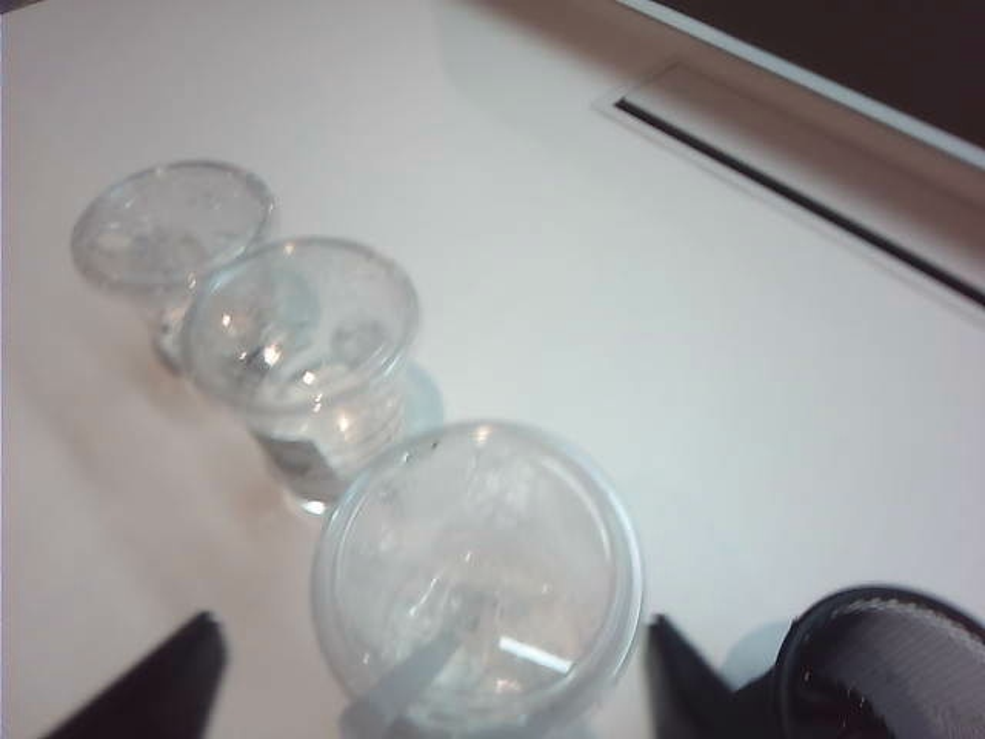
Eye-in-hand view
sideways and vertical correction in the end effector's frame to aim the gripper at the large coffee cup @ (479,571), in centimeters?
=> It's 0.1 centimeters right and 6.8 centimeters down.
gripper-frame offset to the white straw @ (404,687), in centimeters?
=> Go 1.7 centimeters left, 8.2 centimeters down and 4.8 centimeters forward.
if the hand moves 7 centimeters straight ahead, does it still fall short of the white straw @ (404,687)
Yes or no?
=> no
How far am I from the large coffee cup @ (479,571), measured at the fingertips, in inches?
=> Around 3.9 inches, I'd say.
